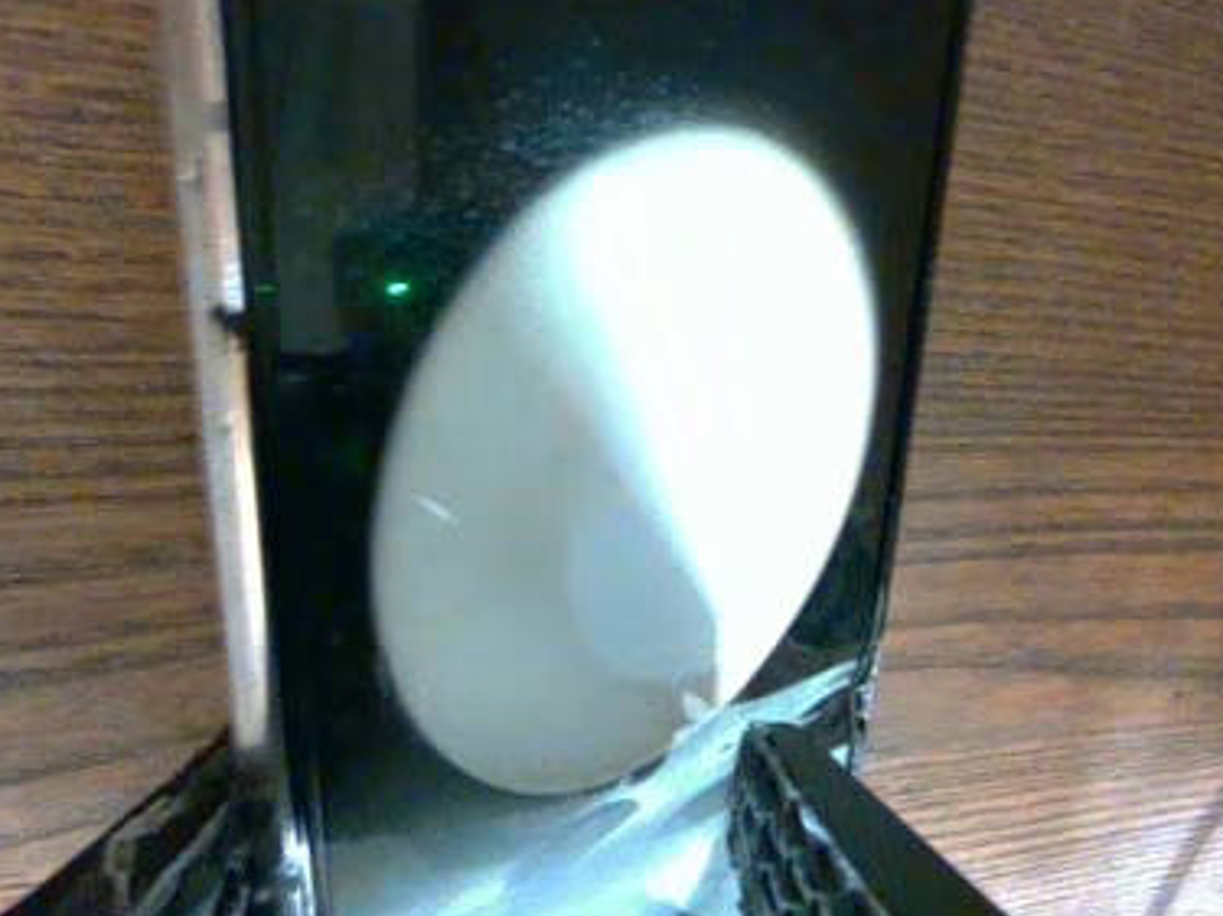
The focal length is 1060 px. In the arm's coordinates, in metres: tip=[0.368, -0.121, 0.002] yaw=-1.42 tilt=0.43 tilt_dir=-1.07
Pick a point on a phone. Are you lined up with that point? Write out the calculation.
Phone: at (565, 37)
Where the gripper would land: (519, 753)
Gap right in the image ≈ 0.004 m
Gap up in the image ≈ 0.062 m
Image right, in the arm's axes = (cos(yaw), sin(yaw)) = (cos(-1.42), sin(-1.42)) = (0.150, -0.989)
Image up, in the arm's axes = (-sin(yaw), cos(yaw)) = (0.989, 0.150)
Move = gap right × image right + gap up × image up = 0.004 × (0.150, -0.989) + 0.062 × (0.989, 0.150) = (0.062, 0.005) m
New position = tip + move = (0.368, -0.121) + (0.062, 0.005) = (0.430, -0.116) m
Length of the move = √(0.062² + 0.005²) = 0.062 m
Lined up (within 0.02 m)? 0.062 ≥ 0.02, so no
